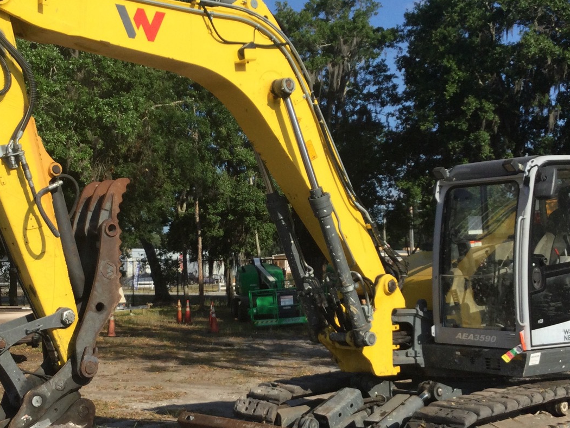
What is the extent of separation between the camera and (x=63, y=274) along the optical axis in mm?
5810

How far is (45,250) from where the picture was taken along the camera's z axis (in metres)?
5.76

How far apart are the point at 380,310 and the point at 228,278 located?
86.8ft

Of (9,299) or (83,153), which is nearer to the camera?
(83,153)

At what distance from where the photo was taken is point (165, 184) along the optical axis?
80.7 feet

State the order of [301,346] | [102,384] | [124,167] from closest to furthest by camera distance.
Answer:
[102,384] → [301,346] → [124,167]

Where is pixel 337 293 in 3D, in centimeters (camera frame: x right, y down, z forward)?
(45, 69, 724)

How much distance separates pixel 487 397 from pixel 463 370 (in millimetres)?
519

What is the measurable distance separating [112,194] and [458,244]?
10.8ft

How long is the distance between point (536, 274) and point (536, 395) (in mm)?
1026

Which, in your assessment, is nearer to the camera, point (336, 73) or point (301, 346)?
point (301, 346)

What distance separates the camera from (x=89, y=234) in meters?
6.05

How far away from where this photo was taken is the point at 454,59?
27326 mm

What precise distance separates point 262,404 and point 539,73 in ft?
73.1

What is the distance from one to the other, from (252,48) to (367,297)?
2.36 meters

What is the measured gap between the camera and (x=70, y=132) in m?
18.3

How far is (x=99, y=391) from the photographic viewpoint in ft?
41.4

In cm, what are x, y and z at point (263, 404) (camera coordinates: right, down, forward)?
(-19, 171, 743)

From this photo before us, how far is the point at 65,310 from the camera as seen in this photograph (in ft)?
18.8

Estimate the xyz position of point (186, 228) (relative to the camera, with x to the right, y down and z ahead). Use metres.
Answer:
(-4.18, 0.64, 35.21)

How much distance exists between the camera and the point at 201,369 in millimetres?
15313

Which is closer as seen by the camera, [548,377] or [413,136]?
[548,377]

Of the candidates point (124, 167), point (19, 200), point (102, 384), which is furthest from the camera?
point (124, 167)
